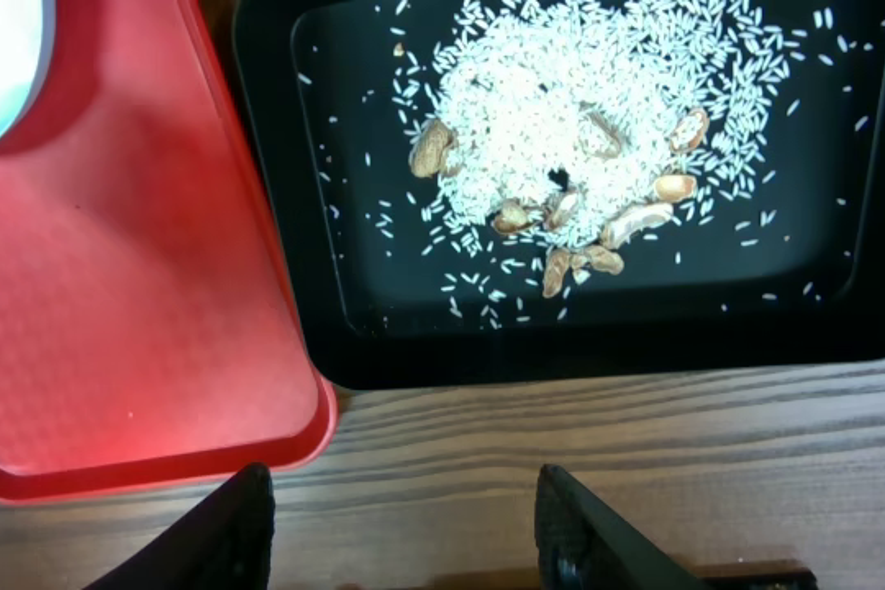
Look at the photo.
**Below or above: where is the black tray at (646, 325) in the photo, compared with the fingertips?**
above

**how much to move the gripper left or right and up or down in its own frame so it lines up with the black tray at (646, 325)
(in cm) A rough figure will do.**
12 cm to the right and 5 cm down

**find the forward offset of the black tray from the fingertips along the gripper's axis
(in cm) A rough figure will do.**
16 cm

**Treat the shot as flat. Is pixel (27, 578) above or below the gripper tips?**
below

